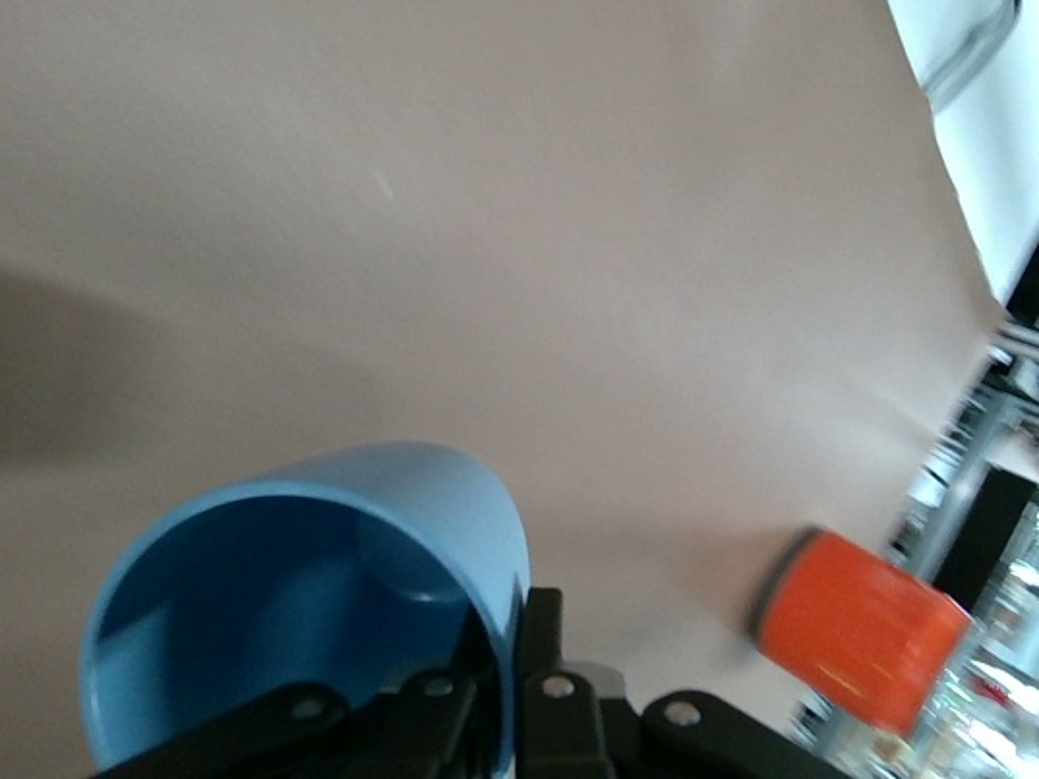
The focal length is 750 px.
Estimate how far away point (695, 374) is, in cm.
57.4
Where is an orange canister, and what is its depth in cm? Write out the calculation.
Location: (863, 631)
Edge pixels: (819, 692), (890, 566)
Size in pixels = √((890 − 819)² + (692 − 566)²) = 145 px
Actual size ≈ 17.1 cm
Distance from the camera = focal length × actual size ÷ size in pixels = 750 × 17.1 ÷ 145 = 88.4 cm
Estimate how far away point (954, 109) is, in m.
0.756
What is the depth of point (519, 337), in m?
0.411
